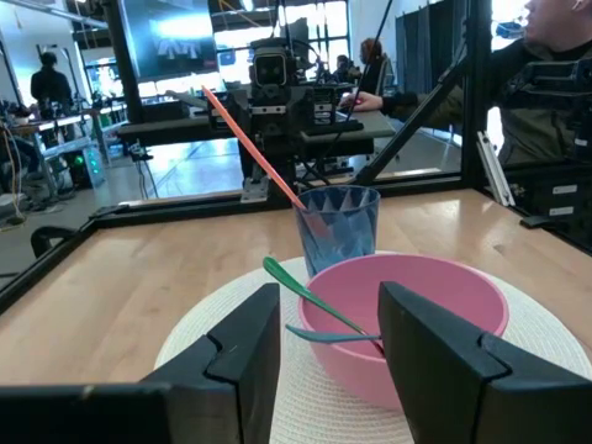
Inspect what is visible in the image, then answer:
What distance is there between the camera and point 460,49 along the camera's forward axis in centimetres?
69.3

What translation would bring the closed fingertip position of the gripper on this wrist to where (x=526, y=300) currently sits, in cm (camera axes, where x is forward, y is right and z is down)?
(28.9, 22.1, 5.8)

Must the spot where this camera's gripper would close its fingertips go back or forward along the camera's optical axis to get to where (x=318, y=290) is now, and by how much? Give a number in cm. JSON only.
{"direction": "forward", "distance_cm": 23.8}

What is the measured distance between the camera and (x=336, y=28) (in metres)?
4.327

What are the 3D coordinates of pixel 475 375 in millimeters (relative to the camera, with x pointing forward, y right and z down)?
(61, 27, 23)

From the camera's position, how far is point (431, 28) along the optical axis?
3723mm

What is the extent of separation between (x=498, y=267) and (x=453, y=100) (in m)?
0.425

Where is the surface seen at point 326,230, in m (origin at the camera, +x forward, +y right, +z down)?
(0.390, 0.029, 0.008)

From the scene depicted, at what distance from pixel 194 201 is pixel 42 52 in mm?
5004

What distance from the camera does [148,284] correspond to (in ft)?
1.726

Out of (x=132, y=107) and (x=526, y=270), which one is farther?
(x=132, y=107)

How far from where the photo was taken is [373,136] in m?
1.114

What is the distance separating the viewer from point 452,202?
27.70 inches

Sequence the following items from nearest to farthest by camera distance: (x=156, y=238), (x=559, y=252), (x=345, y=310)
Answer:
(x=345, y=310) < (x=559, y=252) < (x=156, y=238)

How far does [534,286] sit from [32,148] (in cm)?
508.5

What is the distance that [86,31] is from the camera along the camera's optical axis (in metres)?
4.671

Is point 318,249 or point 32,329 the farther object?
point 32,329

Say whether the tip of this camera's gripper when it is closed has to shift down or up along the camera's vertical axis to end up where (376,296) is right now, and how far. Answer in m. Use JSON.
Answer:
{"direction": "down", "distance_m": 0.049}

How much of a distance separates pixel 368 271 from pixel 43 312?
39.9 cm

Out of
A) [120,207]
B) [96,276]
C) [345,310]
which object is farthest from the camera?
[120,207]

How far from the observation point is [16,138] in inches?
164.05

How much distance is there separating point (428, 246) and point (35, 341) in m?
0.492

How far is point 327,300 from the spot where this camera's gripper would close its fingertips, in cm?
24.8

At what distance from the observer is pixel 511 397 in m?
0.053

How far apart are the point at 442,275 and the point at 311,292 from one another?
0.386 feet

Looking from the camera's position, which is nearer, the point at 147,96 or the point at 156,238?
the point at 156,238

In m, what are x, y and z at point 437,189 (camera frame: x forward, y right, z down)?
(0.779, 0.273, -0.063)
